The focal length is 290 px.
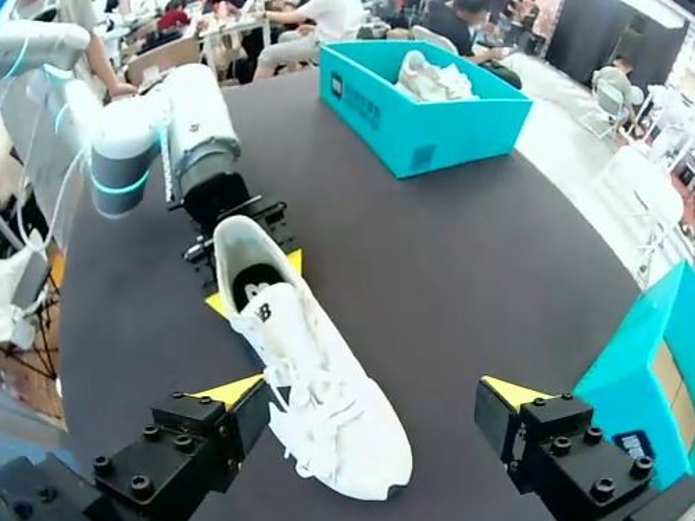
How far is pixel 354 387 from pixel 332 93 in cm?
58.0

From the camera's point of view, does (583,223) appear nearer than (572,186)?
Yes

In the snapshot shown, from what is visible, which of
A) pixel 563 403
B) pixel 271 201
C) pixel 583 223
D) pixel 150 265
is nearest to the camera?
pixel 563 403

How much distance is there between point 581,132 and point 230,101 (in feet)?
12.398

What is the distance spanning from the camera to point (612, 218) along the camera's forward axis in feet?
5.291

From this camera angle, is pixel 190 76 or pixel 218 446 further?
pixel 190 76

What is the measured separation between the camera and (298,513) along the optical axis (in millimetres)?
205

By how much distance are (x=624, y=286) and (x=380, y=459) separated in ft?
1.698

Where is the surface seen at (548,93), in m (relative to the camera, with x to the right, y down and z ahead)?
(2.854, -2.534, 3.000)

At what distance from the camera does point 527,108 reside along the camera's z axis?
0.432 m

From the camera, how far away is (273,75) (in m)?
1.882

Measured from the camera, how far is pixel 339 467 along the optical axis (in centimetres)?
18.7

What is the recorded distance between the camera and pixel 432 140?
1.361 ft

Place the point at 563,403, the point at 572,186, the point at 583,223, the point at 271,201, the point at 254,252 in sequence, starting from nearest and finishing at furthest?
the point at 563,403 → the point at 254,252 → the point at 271,201 → the point at 583,223 → the point at 572,186

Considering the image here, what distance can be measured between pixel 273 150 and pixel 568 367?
1.937 feet

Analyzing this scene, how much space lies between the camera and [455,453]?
0.238 metres

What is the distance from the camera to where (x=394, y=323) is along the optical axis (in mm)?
324

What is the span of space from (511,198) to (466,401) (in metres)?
0.356

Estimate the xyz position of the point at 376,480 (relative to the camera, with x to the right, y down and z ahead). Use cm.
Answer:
(1.9, 17.4, 18.3)

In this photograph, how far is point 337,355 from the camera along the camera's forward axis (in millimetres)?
229

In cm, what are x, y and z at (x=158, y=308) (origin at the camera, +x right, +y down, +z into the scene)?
(-25.4, 5.9, 32.8)

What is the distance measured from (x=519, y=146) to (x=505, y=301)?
2.299 meters
